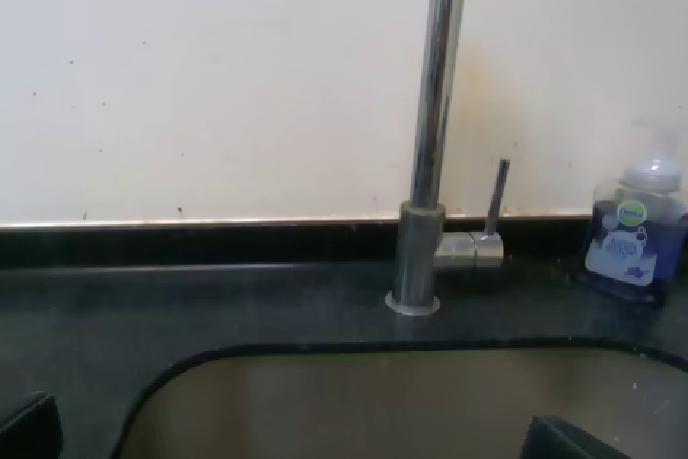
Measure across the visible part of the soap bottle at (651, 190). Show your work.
Actual size ~ 17.7 cm
Opposite edges: (611, 292), (676, 128)
Size in pixels = sqrt((676 - 611)**2 + (292 - 128)**2) = 176 px
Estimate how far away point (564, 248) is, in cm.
50.0
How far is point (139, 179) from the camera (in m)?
0.480
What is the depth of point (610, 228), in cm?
44.0
